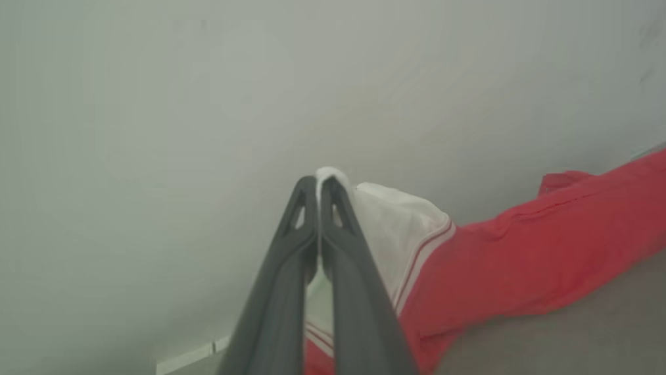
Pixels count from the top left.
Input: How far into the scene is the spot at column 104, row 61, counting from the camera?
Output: 30.8 centimetres
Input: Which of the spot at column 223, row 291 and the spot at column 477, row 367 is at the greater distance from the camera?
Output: The spot at column 223, row 291
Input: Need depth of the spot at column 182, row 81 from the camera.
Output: 33.4 centimetres
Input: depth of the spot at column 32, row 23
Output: 27.8 centimetres
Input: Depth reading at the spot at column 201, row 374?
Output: 31.0 centimetres
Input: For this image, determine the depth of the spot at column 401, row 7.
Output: 35.0 centimetres
